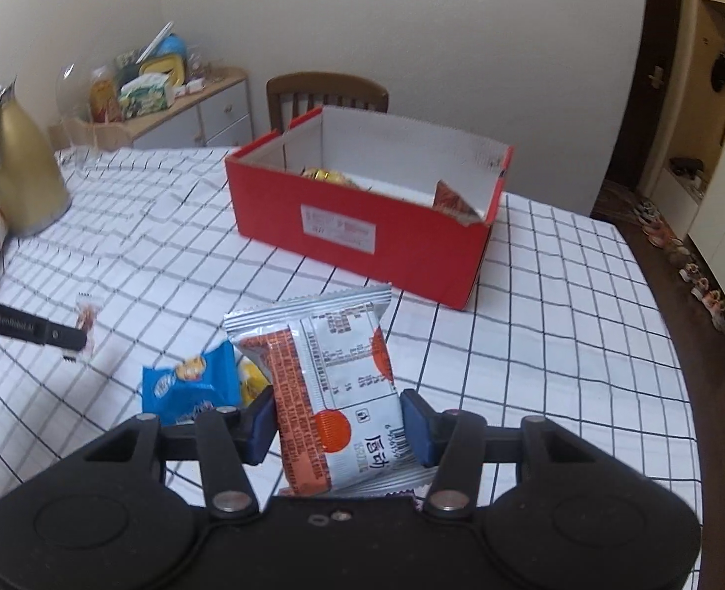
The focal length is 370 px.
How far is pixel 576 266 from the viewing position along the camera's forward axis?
42.6cm

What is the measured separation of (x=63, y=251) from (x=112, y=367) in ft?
0.918

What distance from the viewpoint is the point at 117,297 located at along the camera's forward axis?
14.02 inches

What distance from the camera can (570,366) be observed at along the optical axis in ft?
1.034

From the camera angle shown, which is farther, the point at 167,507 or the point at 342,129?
the point at 342,129

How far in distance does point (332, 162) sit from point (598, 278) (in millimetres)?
424

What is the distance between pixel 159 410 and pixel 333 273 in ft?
0.741

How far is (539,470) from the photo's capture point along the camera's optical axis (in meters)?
0.063

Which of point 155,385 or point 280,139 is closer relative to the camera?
point 155,385

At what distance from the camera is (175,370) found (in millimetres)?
263

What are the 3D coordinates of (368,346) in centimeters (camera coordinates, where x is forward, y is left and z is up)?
(13.9, -0.2, -1.9)

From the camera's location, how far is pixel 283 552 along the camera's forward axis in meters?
0.044

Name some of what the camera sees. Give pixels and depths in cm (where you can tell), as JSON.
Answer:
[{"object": "gold snack", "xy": [323, 174]}, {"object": "open red box", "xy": [365, 229], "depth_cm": 34.1}, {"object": "gold jug", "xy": [24, 174]}, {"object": "blue packet", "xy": [191, 385], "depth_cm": 25.0}, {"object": "orange packet", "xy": [451, 199], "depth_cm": 40.7}]

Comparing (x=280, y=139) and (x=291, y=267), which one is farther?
(x=280, y=139)

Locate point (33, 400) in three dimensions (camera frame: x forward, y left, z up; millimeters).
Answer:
(250, 332, -104)

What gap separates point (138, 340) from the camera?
0.317 m

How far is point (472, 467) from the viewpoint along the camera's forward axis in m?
0.067

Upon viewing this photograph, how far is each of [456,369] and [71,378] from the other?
1.229ft
